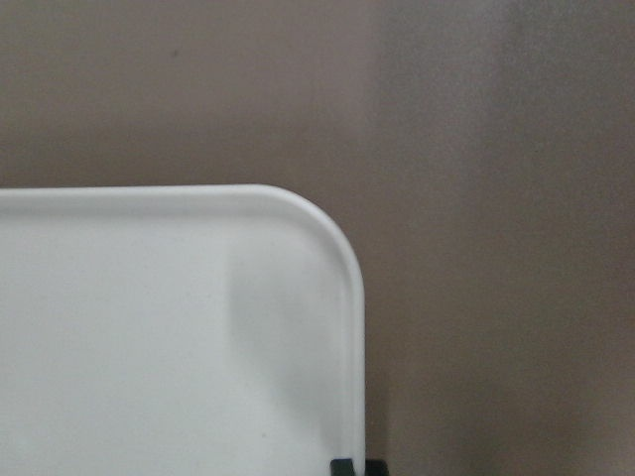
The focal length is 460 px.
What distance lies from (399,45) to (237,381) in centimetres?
15.6

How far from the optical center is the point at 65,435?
202 millimetres

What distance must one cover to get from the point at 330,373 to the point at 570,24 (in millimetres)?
165

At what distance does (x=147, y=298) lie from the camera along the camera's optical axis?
0.20 metres

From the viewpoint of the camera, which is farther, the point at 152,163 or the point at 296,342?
the point at 152,163

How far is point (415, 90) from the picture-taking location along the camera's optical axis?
0.19 meters

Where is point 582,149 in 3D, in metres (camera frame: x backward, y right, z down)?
(-0.173, 0.100, -0.033)

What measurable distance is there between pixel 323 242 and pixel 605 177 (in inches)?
4.34

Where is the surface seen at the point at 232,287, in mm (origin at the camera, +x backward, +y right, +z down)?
(-196, -37, 22)

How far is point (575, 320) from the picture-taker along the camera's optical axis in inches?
6.94

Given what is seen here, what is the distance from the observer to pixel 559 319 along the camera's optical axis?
17.8cm

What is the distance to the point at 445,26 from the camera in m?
0.18

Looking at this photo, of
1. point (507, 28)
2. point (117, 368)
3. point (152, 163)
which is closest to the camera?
point (507, 28)

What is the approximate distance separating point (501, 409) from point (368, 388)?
54 millimetres

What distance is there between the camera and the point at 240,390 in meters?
0.19

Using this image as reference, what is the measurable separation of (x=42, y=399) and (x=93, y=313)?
4.6 centimetres

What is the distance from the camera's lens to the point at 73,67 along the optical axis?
0.780 ft

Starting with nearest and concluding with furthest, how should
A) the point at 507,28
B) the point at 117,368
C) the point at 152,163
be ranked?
the point at 507,28
the point at 117,368
the point at 152,163

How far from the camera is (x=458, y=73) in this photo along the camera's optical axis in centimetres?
18.5

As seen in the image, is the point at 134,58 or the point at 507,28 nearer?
the point at 507,28

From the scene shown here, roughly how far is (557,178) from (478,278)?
1.90 inches

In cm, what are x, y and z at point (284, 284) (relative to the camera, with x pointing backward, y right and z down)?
(-19.4, -1.5, 2.0)

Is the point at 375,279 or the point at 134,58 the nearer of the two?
the point at 375,279
